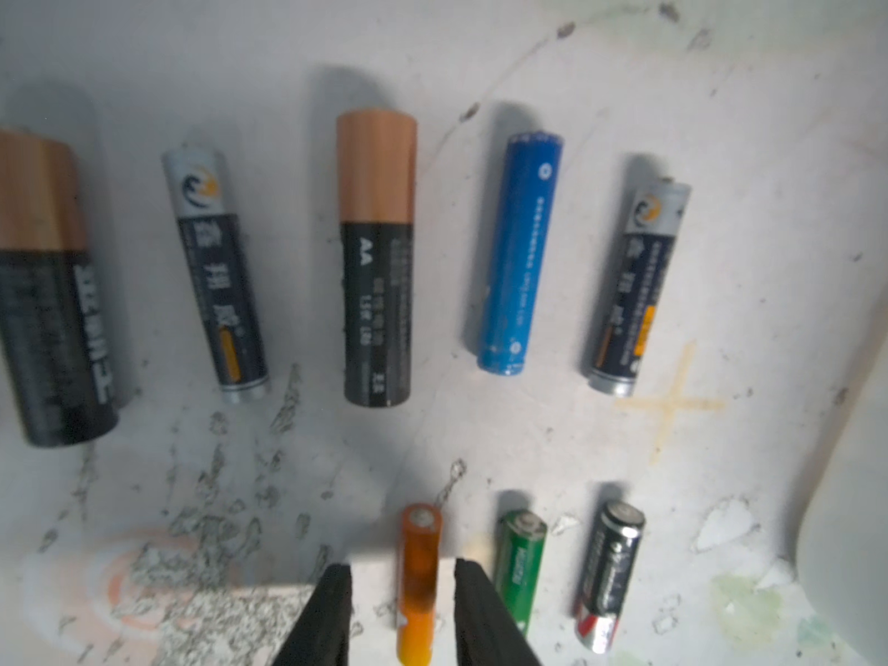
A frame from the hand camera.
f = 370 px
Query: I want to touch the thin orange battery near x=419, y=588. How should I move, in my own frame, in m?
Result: Right 0.004 m; down 0.003 m; back 0.005 m
